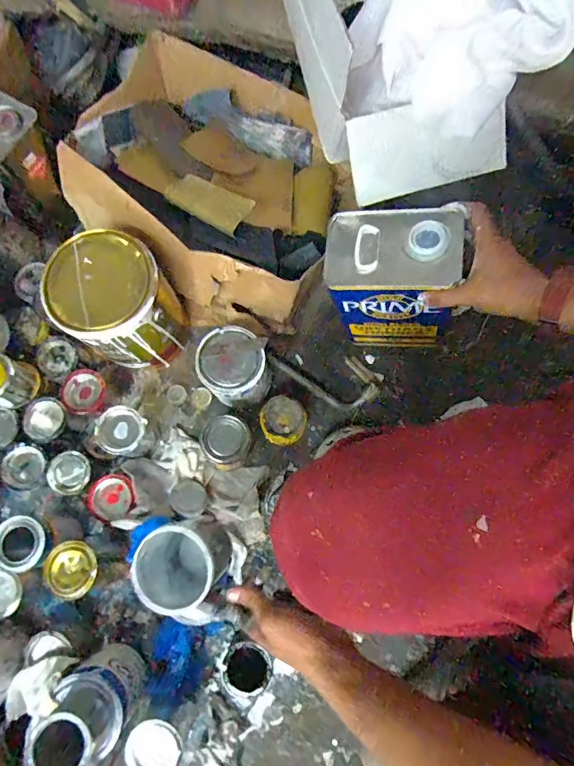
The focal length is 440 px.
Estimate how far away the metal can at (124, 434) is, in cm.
73.4
